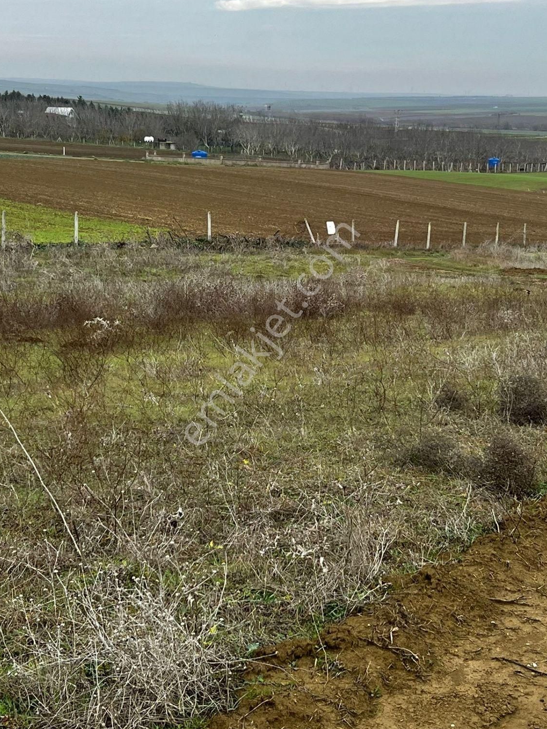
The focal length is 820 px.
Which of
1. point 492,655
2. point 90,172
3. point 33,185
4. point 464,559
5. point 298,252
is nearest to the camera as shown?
point 492,655

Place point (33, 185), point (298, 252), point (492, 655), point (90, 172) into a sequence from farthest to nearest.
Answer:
point (90, 172)
point (33, 185)
point (298, 252)
point (492, 655)

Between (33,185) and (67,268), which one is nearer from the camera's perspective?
(67,268)

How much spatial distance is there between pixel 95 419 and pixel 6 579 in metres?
3.66

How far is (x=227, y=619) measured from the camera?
17.6ft

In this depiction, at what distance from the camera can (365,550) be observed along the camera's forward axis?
584cm

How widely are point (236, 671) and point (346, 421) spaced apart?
4684 mm

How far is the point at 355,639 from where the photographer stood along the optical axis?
17.1ft

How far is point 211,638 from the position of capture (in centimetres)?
512

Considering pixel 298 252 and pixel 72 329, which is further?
pixel 298 252

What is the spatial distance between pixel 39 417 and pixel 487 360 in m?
6.34

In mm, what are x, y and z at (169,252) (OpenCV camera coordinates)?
(-2954, -3200, 23148)

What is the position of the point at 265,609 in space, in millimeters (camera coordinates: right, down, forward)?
(-50, 1657, 5563)

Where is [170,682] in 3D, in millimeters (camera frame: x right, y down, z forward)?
(-570, 1764, 4578)

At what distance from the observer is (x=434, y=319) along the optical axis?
1517 centimetres

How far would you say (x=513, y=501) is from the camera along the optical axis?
7.45 metres

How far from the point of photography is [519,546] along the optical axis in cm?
654

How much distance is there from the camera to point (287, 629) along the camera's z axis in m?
5.37

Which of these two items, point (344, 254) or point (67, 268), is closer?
point (67, 268)

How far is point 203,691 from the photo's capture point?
464 cm

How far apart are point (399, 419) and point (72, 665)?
18.3ft

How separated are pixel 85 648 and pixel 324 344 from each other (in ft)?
29.1

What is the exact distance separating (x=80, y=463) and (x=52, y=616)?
2346mm
